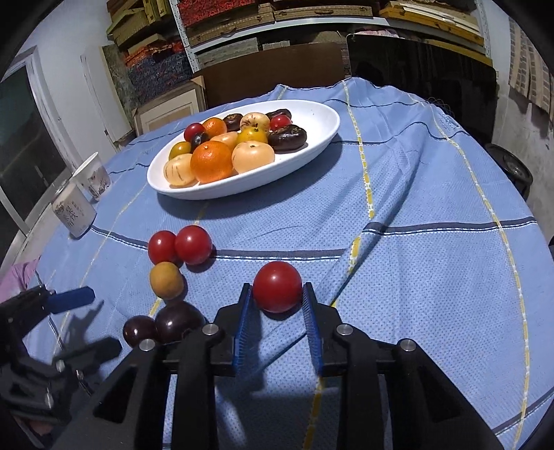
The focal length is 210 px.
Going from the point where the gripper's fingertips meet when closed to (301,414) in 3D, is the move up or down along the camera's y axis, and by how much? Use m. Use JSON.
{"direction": "down", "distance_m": 0.057}

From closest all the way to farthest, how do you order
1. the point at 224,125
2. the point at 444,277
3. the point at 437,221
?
the point at 444,277
the point at 437,221
the point at 224,125

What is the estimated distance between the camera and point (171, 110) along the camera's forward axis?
1099 millimetres

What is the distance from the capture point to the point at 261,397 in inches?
3.63

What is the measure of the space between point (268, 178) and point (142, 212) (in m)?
0.178

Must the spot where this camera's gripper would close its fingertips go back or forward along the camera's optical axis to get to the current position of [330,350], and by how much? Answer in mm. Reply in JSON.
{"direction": "back", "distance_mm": 63}

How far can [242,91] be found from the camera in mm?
1037

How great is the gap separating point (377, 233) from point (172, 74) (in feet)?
5.342

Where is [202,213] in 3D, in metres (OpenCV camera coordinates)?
(-0.076, -0.023, 0.202)

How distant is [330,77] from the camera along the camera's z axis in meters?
0.905

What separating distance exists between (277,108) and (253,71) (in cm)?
97.6

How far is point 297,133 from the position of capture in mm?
218

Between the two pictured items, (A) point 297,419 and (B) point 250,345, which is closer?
(A) point 297,419

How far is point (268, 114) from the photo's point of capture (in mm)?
282

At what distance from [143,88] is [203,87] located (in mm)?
619

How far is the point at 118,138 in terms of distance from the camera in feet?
3.664

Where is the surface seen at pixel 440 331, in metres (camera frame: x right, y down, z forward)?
(0.096, 0.056, 0.090)

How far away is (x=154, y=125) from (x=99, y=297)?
1483mm

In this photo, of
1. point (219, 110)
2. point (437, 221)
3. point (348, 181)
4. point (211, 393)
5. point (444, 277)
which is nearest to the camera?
point (211, 393)

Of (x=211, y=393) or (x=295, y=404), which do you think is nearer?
(x=211, y=393)

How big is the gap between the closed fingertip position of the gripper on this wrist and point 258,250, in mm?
43

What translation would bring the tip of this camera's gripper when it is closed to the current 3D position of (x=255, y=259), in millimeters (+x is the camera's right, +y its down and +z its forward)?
(-18, -19, 26)

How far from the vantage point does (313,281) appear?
134mm

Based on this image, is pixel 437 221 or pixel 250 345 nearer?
pixel 250 345

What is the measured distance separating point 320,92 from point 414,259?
17.78 inches

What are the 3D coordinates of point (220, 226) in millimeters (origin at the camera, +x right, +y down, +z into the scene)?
(-52, -8, 185)

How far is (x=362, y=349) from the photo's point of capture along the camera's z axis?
0.062 m
